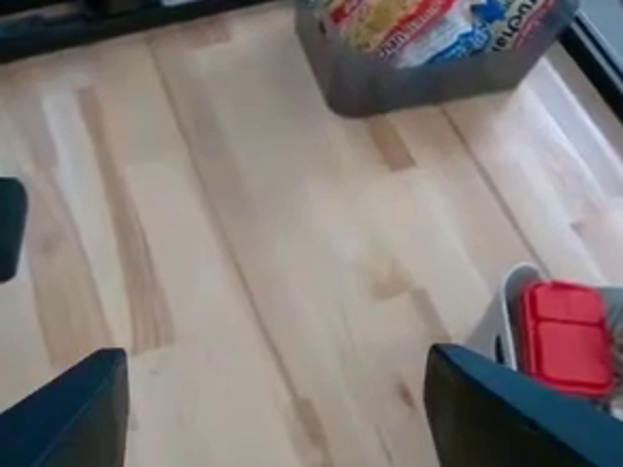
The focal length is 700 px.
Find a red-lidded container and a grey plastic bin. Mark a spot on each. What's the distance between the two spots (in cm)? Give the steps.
Red-lidded container: pixel (564, 333), depth: about 39.0 cm
Grey plastic bin: pixel (370, 88), depth: about 54.0 cm
Gap in the image plane: about 19.3 cm
Depth gap = 54.0 - 39.0 = 15.0 cm
Straight-line distance = sqrt(gap in the image plane^2 + depth gap^2) = sqrt(19.3^2 + 15.0^2) = 24.4 cm
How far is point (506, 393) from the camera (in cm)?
8.6
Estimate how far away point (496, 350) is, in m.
0.419
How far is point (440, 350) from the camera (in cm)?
10.5
